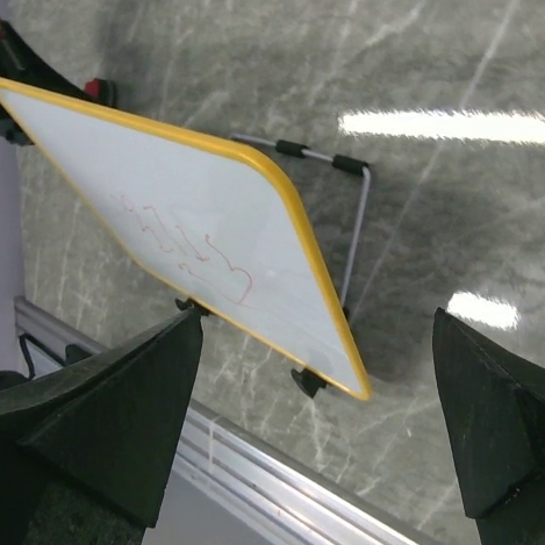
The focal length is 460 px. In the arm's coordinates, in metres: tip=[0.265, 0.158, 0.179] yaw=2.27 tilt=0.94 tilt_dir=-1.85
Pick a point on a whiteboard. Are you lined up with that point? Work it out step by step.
Whiteboard: at (209, 216)
Spot straight below the gripper: (493, 263)
Error right in the picture: about -0.108 m
Error up in the picture: about 0.030 m
Picture right, in the arm's axes = (cos(yaw), sin(yaw)) = (cos(2.27), sin(2.27)) = (-0.644, 0.765)
Picture up, in the arm's axes = (-sin(yaw), cos(yaw)) = (-0.765, -0.644)
Move = error right * picture right + error up * picture up = -0.108 * (-0.644, 0.765) + 0.030 * (-0.765, -0.644) = (0.047, -0.102) m
Target = tip + move = (0.265, 0.158) + (0.047, -0.102) = (0.312, 0.056) m
Length of the move = sqrt(0.047^2 + (-0.102)^2) = 0.112 m
Lined up (within 0.02 m)? 0.112 >= 0.02, so no
